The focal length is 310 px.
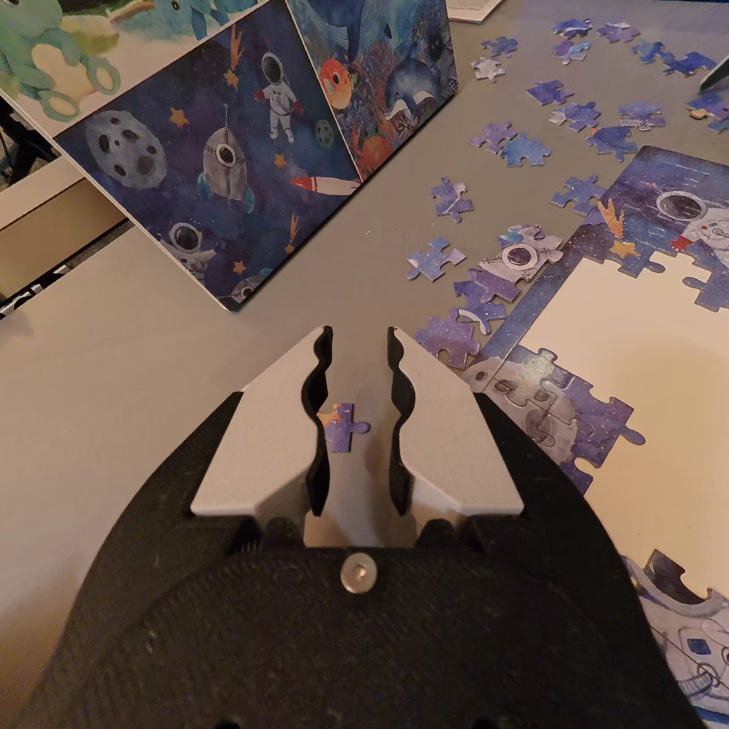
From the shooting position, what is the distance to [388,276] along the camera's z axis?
21.3 cm

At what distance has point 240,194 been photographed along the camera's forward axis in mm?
192

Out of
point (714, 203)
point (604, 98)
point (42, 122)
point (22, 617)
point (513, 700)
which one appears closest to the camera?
point (513, 700)

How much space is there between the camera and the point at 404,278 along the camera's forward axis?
210 millimetres

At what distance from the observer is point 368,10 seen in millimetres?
211

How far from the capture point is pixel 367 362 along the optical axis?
187 millimetres

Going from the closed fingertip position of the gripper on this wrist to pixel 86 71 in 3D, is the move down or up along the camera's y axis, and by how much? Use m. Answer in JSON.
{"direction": "up", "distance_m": 0.114}

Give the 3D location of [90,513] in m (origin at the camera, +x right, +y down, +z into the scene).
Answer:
(-0.151, 0.082, 0.168)

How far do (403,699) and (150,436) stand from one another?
7.75 inches

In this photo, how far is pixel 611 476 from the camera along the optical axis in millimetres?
145

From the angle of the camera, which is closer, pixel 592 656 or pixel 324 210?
pixel 592 656

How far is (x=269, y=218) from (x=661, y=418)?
0.835ft

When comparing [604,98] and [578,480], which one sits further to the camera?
[604,98]

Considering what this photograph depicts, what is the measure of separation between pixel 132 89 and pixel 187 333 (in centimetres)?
12.9

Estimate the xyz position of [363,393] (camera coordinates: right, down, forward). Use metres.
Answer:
(0.000, 0.017, 0.179)

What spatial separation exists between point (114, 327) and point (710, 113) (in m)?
0.485

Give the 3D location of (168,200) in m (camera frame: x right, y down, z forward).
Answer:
(-0.108, -0.090, 0.168)

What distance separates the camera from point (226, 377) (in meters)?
0.195

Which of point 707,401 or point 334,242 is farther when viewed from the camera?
point 334,242

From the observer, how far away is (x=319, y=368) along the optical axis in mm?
106

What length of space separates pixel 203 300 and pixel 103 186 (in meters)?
0.086

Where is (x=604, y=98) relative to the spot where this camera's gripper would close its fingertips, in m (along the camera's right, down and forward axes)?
(0.207, -0.215, 0.112)

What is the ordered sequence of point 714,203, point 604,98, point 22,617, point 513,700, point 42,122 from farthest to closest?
point 604,98 → point 714,203 → point 22,617 → point 42,122 → point 513,700

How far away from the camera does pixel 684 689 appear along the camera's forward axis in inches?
4.47

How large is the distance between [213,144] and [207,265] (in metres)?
0.067

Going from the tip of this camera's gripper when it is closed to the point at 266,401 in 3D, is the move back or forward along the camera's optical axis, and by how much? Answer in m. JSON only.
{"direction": "back", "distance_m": 0.061}

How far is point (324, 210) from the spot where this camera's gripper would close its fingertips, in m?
0.136
